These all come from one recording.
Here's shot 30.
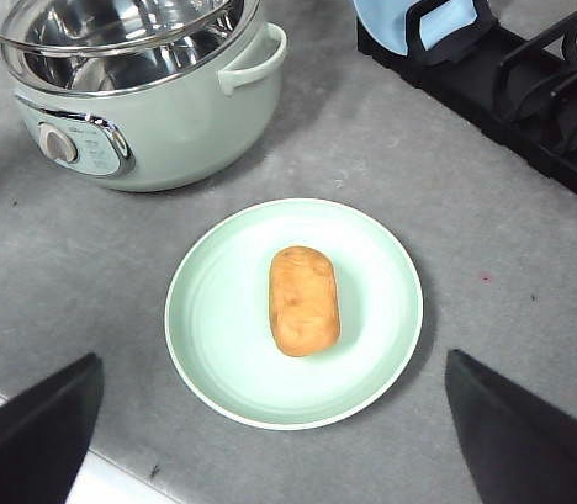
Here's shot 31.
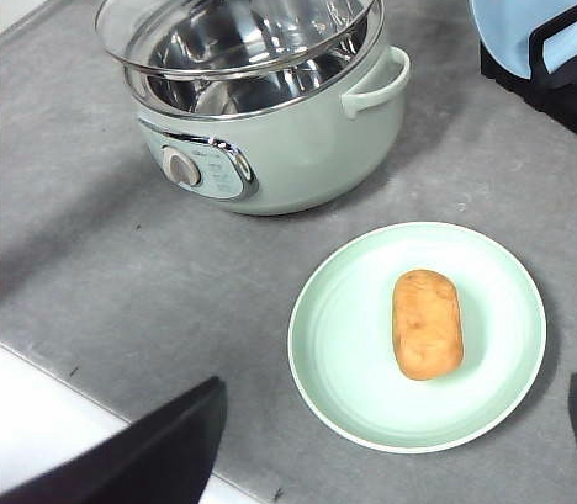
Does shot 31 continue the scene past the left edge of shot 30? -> yes
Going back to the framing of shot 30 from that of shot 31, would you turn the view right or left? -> right
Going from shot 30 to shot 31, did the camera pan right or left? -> left
